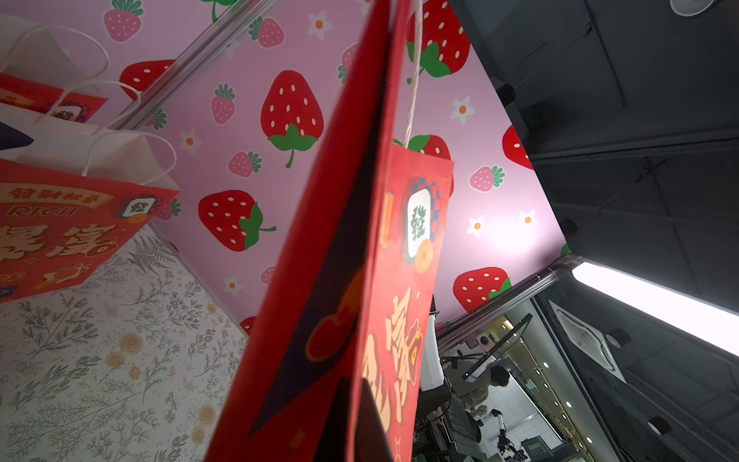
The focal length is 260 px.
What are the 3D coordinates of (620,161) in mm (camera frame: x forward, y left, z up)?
(1957, -1973, 554)

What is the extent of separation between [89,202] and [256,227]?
416 mm

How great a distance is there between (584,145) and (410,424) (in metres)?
2.757

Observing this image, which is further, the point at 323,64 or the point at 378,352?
the point at 323,64

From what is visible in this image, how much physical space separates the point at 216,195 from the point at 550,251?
955mm

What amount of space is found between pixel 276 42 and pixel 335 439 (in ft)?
2.612

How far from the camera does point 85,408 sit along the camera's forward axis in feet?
1.262

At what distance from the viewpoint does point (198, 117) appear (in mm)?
680

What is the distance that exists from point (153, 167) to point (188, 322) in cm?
37.3

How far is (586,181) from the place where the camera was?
7.400ft

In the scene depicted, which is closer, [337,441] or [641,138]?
[337,441]

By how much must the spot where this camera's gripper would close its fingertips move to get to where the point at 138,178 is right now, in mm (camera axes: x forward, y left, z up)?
(276, 320, 133)

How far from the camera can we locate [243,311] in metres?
0.790

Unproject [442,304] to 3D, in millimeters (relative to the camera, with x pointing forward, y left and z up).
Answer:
(777, -247, -184)

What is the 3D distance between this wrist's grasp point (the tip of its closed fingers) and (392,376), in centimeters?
4.3

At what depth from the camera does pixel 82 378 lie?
40.1cm

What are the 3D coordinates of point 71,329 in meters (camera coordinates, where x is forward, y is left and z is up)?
(0.423, 0.477, -0.138)

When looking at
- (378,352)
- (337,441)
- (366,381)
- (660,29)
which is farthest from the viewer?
(660,29)

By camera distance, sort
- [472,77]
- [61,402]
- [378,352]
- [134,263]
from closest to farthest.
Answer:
[378,352]
[61,402]
[134,263]
[472,77]

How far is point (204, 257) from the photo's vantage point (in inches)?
29.82

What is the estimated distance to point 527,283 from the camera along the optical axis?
0.746 meters

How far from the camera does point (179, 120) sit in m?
0.682

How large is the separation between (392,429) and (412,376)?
99 millimetres

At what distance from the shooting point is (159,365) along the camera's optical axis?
50.8cm

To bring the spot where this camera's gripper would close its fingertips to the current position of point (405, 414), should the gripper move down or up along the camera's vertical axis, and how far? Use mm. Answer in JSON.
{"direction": "down", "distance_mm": 49}

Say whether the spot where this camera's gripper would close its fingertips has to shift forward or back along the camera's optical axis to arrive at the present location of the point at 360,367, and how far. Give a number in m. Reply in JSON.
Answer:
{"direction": "back", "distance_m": 0.019}
